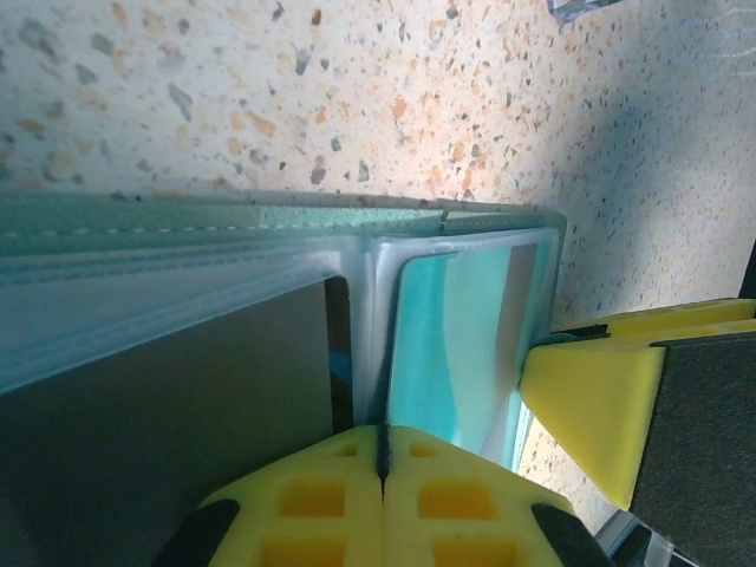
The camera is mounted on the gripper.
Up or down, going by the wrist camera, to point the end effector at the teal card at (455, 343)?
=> up
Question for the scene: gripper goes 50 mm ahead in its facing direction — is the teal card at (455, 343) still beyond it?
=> No
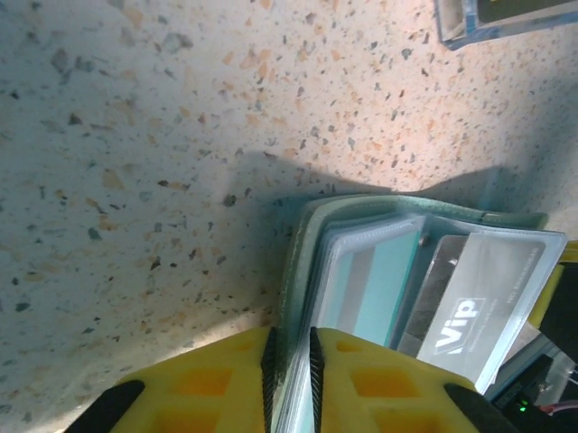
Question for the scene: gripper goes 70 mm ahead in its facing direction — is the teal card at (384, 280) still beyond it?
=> No
